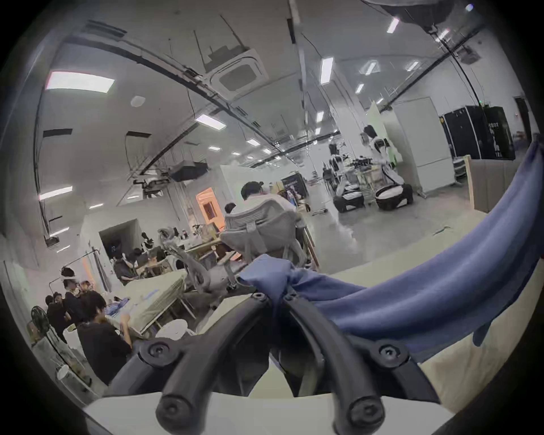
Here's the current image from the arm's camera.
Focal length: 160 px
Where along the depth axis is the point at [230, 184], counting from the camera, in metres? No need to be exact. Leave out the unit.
6.82
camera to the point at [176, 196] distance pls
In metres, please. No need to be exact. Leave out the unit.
6.62
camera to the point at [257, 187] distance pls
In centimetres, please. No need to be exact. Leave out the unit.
145
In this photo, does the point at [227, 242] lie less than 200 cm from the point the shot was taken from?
yes
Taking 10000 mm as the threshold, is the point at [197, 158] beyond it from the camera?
no
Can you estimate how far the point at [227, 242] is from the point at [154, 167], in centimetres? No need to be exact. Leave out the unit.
716
